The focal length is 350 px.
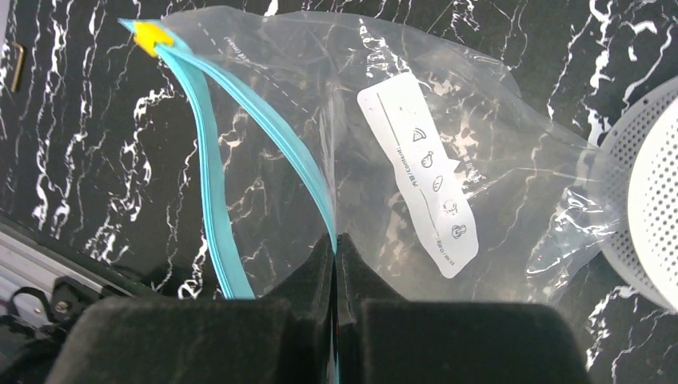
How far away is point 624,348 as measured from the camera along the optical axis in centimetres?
28.3

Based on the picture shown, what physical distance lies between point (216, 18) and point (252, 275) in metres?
0.277

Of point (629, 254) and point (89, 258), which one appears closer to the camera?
point (629, 254)

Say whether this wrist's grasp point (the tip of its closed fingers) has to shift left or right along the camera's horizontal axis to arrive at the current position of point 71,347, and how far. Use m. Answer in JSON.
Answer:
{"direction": "left", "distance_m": 0.023}

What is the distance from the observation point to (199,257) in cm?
39.7

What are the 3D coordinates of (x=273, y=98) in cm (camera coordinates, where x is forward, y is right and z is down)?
(35.7, -6.8, -10.0)

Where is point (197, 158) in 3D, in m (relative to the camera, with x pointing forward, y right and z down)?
(0.387, -0.160, -0.042)

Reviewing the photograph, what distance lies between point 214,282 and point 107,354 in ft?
1.282

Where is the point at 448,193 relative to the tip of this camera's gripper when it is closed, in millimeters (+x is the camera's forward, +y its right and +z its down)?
(164, 100, -21)

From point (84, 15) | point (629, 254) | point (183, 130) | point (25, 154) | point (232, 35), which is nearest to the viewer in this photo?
point (629, 254)

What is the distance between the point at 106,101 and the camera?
0.421 meters

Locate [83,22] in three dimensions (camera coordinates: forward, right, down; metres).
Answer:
(0.423, -0.316, -0.213)

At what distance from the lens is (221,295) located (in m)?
0.390

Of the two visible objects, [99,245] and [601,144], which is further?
[99,245]

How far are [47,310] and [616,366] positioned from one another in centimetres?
64.8

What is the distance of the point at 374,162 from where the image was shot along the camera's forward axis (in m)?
0.329

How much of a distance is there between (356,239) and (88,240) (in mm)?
359

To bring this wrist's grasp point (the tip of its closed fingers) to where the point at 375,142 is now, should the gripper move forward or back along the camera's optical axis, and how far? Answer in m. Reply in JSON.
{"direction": "forward", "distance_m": 0.177}

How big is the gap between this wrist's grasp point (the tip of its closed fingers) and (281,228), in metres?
0.224

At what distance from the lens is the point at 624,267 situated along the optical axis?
0.903 ft

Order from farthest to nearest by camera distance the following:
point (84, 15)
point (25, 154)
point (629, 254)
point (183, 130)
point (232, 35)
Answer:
point (25, 154), point (84, 15), point (183, 130), point (232, 35), point (629, 254)

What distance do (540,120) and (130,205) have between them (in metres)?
0.451

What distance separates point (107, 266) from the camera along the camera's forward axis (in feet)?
1.442

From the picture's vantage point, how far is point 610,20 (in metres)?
0.271

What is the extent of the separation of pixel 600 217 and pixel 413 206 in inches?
5.91

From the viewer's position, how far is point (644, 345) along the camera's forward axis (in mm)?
278

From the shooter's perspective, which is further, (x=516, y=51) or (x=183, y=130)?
(x=183, y=130)
